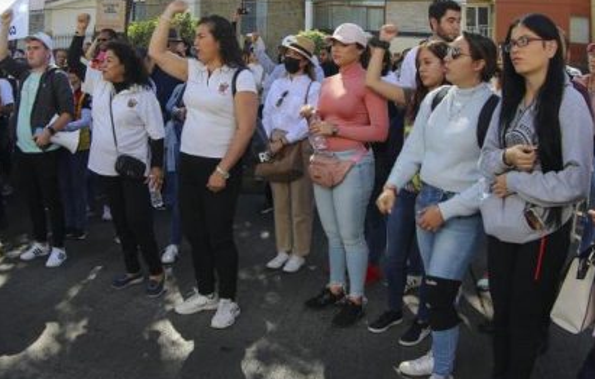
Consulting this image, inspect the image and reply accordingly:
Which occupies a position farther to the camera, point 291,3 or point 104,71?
point 291,3

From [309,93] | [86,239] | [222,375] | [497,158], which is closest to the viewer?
[497,158]

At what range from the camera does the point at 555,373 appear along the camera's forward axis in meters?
3.76

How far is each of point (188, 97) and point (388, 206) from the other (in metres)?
1.61

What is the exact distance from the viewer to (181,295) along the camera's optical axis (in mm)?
4817

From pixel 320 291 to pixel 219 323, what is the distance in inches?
38.0

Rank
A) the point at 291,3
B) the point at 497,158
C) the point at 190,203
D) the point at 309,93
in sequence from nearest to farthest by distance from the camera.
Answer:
the point at 497,158
the point at 190,203
the point at 309,93
the point at 291,3

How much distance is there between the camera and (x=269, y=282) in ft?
16.8

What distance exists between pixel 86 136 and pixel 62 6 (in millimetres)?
30838

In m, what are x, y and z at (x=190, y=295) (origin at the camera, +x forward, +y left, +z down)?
(4.68, 0.80, 0.79)

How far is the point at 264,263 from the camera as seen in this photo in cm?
560

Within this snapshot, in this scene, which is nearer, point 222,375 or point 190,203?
point 222,375

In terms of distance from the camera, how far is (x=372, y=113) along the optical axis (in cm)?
410

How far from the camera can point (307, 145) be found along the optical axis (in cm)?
518

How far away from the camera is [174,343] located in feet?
13.2

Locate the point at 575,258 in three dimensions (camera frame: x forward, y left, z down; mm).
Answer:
(2781, -1174, 288)

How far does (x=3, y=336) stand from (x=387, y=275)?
2.58 m

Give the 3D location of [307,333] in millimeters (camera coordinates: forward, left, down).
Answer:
(4205, -62, 943)

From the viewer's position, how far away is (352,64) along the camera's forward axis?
419cm

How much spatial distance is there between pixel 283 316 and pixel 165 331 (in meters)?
0.83

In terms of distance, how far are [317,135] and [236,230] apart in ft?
8.72

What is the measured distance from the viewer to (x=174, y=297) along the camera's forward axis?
15.7 ft
